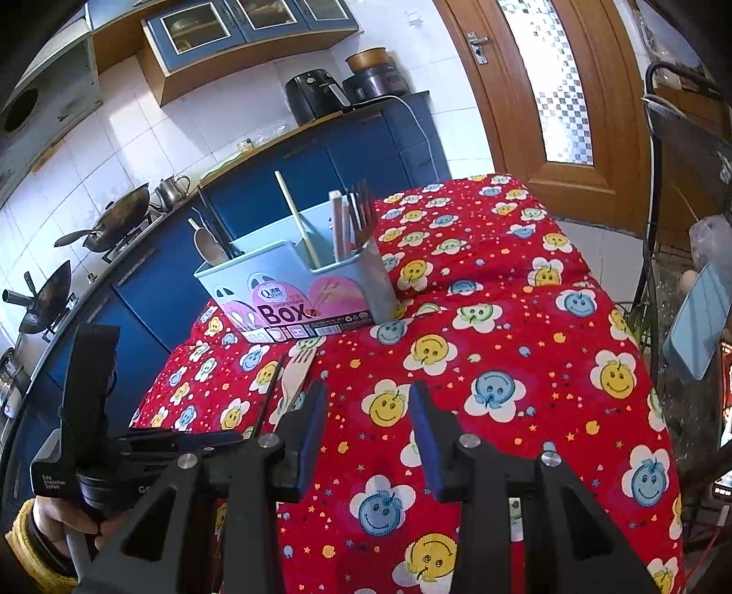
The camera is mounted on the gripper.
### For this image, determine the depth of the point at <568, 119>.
77.0 centimeters

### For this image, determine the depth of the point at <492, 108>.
98.4 centimeters

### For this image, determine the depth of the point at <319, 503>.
15.0 centimeters

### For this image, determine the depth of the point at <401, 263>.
30.8 centimeters

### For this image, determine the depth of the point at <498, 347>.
18.6 centimeters

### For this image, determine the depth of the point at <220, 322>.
40.1 centimeters

